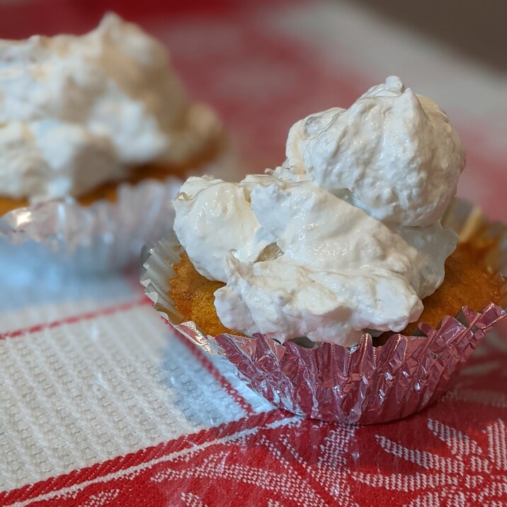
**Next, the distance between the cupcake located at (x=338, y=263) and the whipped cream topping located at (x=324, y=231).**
7 millimeters

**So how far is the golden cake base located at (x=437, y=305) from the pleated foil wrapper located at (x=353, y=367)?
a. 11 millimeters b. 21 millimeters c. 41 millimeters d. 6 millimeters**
b

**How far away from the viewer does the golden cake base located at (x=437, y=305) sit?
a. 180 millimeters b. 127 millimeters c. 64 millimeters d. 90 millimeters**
a

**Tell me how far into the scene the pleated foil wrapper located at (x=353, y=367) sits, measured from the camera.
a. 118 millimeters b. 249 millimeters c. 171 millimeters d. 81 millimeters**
c

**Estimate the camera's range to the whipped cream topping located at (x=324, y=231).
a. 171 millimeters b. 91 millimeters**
a

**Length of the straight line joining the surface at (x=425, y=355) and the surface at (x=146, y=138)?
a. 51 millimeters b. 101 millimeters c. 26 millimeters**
b

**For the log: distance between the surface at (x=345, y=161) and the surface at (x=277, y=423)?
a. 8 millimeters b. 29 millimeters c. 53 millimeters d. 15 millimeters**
c

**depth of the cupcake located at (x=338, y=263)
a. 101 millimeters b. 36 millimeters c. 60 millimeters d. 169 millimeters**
d

